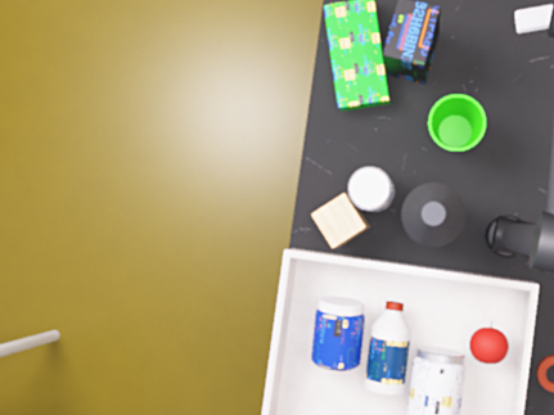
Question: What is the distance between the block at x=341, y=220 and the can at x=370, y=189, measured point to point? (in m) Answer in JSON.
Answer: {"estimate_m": 0.08}

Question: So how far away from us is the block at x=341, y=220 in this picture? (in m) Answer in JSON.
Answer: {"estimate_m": 1.23}

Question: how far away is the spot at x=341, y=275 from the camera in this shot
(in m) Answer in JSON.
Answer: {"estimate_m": 1.31}

